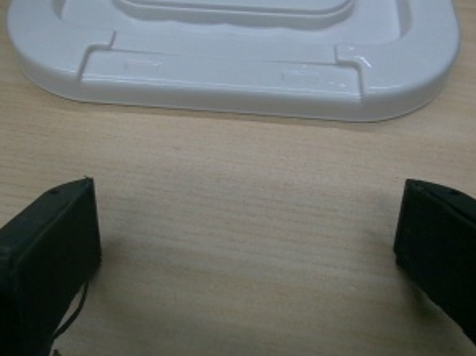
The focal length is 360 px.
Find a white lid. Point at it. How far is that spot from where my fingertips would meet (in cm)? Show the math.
Where the fingertips would meet: at (242, 192), depth ≈ 11.2 cm
White lid: at (237, 41), depth ≈ 13.6 cm
Forward = object depth - fingertip depth = 13.6 - 11.2 = 2.4 cm
Right of the fingertips ≈ 0.0 cm
Down from the fingertips ≈ -5.6 cm
Total distance = √(forward² + right² + down²) = √(2.4² + 0.0² + (-5.6)²) = 6.1 cm
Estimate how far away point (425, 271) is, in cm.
7.9
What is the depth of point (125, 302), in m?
0.098
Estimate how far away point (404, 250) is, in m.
0.086
